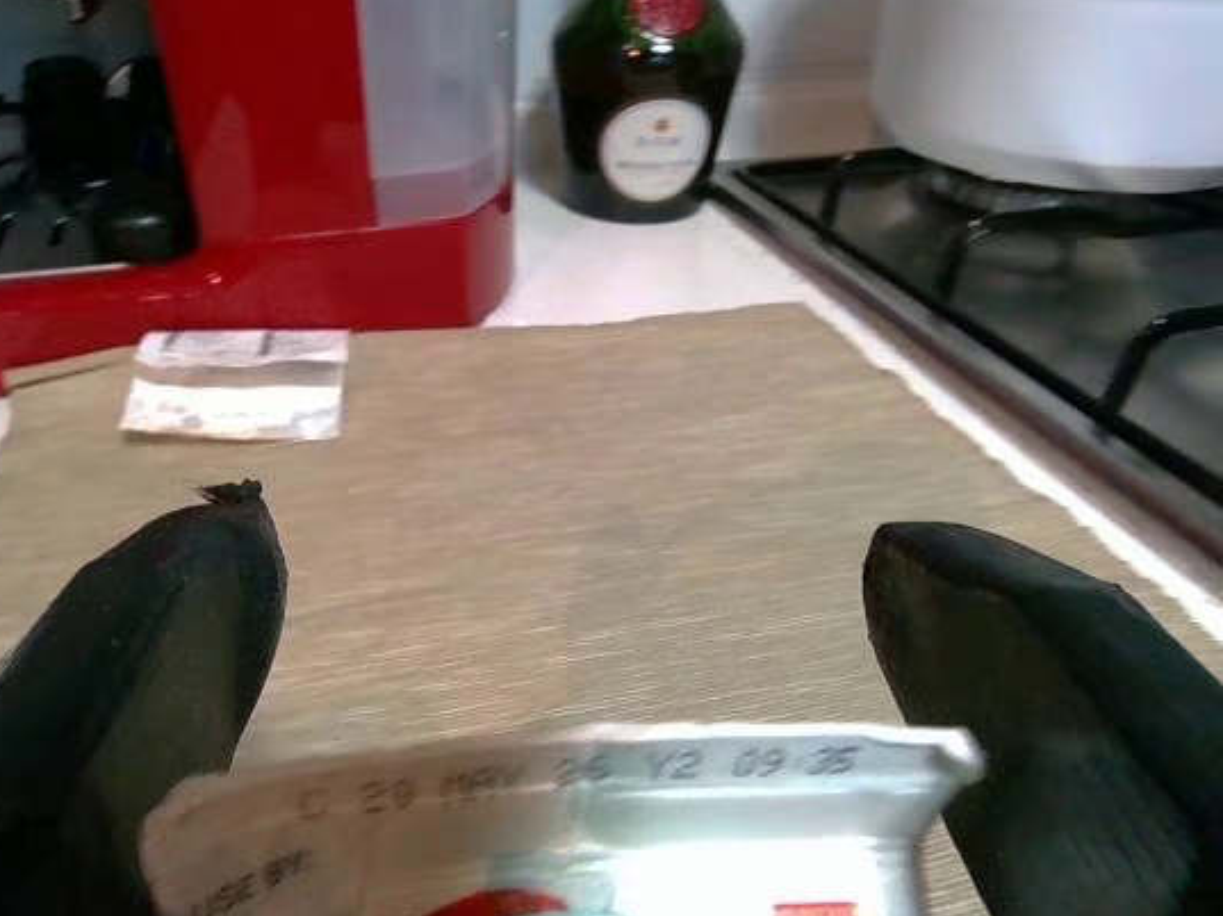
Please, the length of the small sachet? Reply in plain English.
7.4 centimetres end to end.
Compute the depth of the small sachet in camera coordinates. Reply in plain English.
Approximately 32.5 centimetres.
